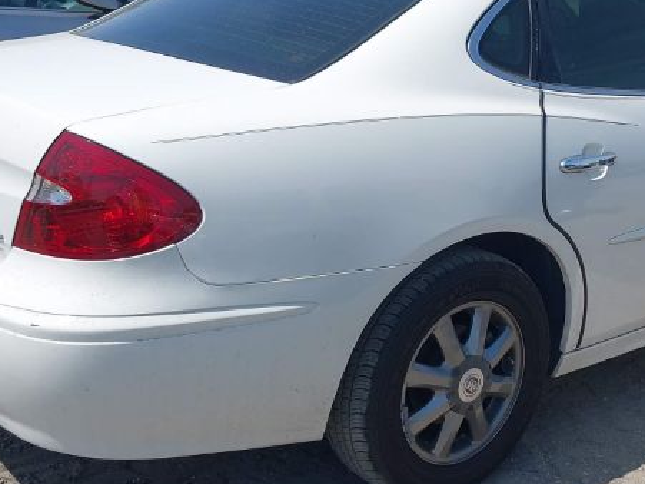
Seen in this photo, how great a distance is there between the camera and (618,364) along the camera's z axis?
12.2 ft

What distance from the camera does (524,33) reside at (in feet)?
9.48

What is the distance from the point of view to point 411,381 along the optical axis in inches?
104

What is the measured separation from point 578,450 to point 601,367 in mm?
683

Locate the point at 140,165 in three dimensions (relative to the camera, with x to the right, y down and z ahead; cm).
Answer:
(-40, -17, 224)

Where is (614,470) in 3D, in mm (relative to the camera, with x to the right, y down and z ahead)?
(894, 701, 2983)

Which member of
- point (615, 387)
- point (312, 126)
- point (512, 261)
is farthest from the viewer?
point (615, 387)

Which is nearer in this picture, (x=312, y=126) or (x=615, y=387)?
(x=312, y=126)

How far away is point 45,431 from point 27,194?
0.54m

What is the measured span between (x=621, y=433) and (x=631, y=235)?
694 millimetres

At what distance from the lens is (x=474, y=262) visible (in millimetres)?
2625

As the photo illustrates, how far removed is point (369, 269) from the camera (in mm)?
2424

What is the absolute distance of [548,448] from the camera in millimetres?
3112

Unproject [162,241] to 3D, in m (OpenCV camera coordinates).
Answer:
(-0.35, 0.00, 2.25)

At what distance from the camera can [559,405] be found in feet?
11.2

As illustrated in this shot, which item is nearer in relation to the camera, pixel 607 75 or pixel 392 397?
pixel 392 397

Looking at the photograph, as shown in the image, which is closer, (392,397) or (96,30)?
(392,397)

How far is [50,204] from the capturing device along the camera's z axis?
90.5 inches

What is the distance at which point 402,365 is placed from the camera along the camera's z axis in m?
2.56

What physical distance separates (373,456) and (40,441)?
818 mm

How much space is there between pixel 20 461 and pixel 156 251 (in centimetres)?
117

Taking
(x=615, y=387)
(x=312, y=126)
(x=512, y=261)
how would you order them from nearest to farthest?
(x=312, y=126) < (x=512, y=261) < (x=615, y=387)

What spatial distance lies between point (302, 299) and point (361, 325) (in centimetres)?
19
